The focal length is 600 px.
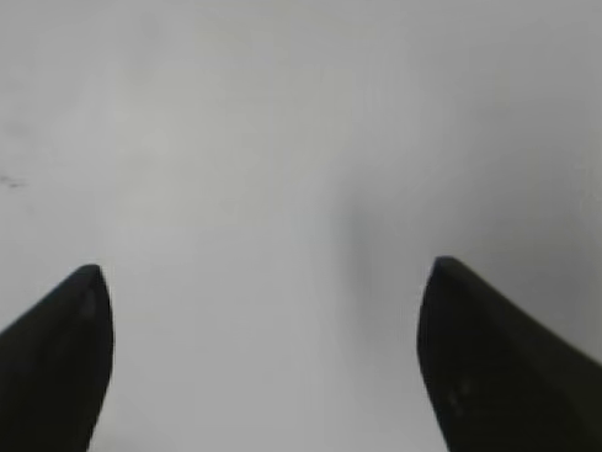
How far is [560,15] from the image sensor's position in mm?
311

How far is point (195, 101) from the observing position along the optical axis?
0.315 meters

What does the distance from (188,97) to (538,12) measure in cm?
18.6

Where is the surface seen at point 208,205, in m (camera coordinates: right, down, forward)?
(-0.050, -0.011, 0.323)

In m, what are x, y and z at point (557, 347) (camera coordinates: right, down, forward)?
(0.037, 0.018, 0.091)

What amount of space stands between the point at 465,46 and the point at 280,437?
232mm

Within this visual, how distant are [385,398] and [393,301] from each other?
5.3 centimetres

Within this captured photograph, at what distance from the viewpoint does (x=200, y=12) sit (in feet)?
1.014

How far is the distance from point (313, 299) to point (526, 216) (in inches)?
4.74

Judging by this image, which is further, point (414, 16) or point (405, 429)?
point (405, 429)

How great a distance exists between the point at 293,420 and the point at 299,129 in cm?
15.8

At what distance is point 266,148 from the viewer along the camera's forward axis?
1.046 ft

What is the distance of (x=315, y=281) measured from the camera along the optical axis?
1.078 feet

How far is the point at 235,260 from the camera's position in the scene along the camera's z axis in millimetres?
327

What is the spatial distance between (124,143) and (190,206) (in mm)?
48

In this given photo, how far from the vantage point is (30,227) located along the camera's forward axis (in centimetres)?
32.4

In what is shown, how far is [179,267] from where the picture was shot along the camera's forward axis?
327mm

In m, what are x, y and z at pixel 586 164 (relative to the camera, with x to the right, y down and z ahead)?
(0.148, -0.032, 0.321)

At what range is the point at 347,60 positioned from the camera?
0.313 meters
